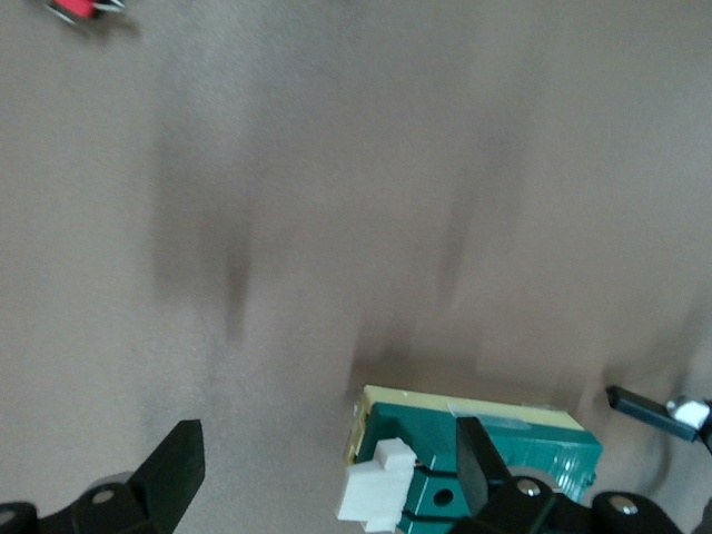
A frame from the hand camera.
How far forward must the end effector still travel before its fingertips draw level with the load switch near (421, 429)? Use meters. -> 0.018
To grab the load switch near (421, 429), do I steer left or right? -> right
